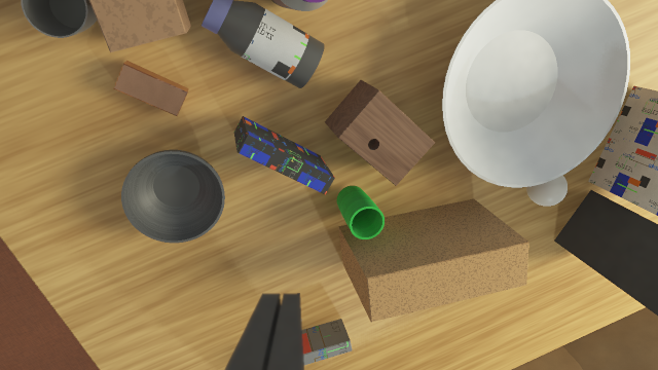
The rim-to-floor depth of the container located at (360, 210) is 0.054 meters.
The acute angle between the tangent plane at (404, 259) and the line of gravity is 0°.
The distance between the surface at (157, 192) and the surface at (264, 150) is 0.123 meters.
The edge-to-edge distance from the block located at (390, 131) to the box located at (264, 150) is 0.027 meters.
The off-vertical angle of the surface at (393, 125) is 90°.
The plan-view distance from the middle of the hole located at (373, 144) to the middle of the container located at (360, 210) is 0.073 meters.
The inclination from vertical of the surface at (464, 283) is 90°.
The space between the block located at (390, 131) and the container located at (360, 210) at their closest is 0.025 meters.
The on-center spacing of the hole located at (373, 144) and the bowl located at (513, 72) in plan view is 0.160 meters.
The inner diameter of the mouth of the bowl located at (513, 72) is 0.180 meters.
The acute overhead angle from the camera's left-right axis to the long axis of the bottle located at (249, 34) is 30°.
